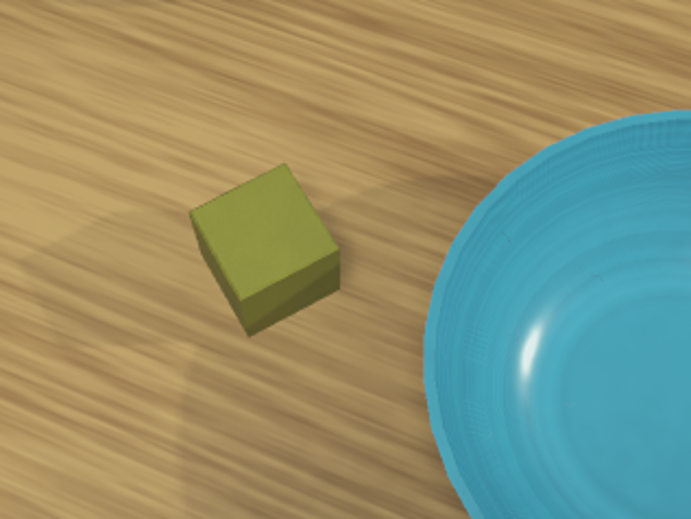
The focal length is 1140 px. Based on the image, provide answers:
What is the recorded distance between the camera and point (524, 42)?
0.39 metres

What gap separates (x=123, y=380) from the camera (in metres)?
0.34

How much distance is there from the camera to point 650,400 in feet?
1.10

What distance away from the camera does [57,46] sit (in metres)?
0.39

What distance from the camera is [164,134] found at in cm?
37.8

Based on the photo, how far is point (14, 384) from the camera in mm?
343
